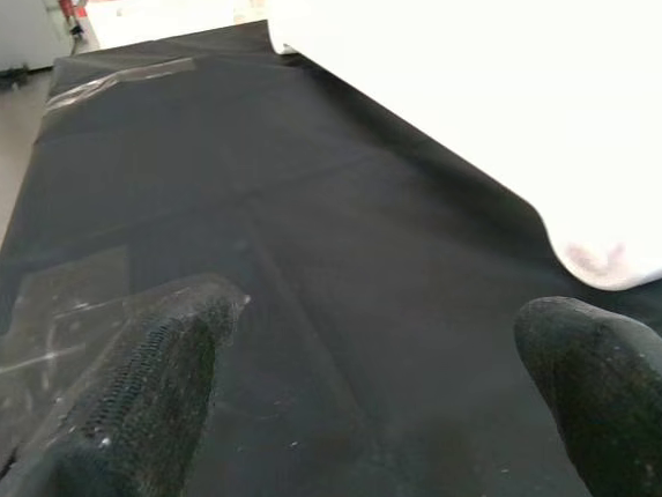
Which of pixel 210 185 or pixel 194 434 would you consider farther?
pixel 210 185

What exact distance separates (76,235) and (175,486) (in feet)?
0.939

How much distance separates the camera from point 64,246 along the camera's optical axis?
305 mm

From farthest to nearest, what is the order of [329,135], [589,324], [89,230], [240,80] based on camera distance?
1. [240,80]
2. [329,135]
3. [89,230]
4. [589,324]

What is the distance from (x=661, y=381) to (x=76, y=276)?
0.960ft

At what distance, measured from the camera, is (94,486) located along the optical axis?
59mm

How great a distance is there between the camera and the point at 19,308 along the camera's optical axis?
0.869 ft

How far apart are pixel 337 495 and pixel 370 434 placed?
26 millimetres

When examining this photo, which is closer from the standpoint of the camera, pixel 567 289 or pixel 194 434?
pixel 194 434

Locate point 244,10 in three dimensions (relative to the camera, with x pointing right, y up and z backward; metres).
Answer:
(-0.215, 0.591, -1.166)

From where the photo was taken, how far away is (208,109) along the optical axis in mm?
463

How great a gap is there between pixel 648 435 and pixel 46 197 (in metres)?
0.394

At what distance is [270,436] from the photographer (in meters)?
0.190

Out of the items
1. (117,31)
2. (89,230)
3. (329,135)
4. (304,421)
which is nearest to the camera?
(304,421)

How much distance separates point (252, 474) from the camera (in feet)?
0.587

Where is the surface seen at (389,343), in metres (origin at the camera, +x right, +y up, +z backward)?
(0.028, -0.045, -0.222)

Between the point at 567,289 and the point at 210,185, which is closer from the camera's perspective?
the point at 567,289

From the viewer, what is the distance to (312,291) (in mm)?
254

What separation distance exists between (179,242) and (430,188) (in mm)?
168

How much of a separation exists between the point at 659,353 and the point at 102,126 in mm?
483

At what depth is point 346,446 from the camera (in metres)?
0.184

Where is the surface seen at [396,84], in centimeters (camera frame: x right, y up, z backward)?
(4.8, 12.0, -34.3)

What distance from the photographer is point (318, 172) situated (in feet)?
1.152
